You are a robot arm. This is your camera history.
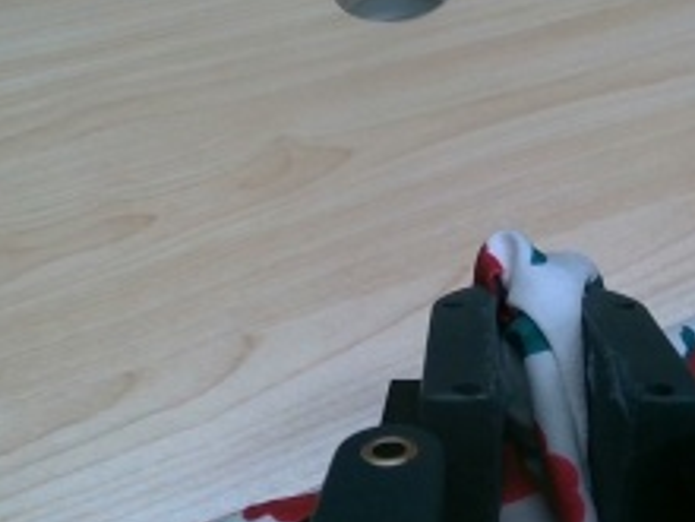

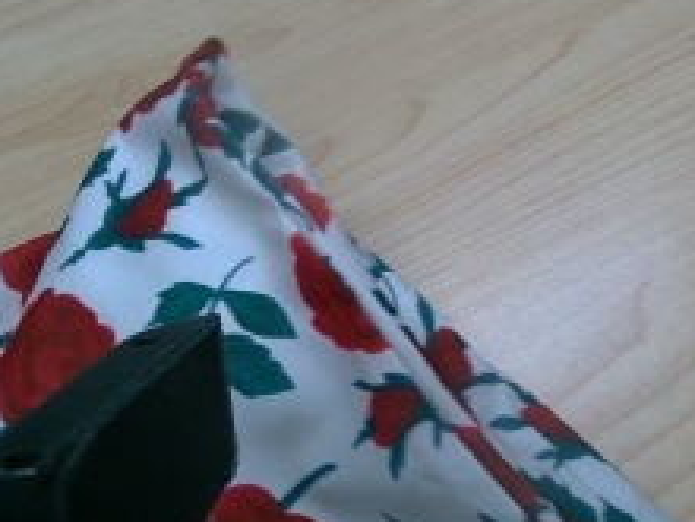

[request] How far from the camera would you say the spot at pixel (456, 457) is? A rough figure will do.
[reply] 12 centimetres
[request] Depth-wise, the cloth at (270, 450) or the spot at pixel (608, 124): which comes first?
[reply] the cloth at (270, 450)
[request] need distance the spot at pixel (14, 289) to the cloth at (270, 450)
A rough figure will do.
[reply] 8 centimetres
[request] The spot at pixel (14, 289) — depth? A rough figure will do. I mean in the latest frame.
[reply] 17 centimetres
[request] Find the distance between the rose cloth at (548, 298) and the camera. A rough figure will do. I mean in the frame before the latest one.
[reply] 10 centimetres
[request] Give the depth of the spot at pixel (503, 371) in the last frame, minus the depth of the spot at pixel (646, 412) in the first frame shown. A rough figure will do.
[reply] 10 centimetres
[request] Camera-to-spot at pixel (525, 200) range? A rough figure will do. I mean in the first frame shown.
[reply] 21 centimetres
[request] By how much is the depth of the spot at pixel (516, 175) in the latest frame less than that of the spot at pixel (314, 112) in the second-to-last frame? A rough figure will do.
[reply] 5 centimetres
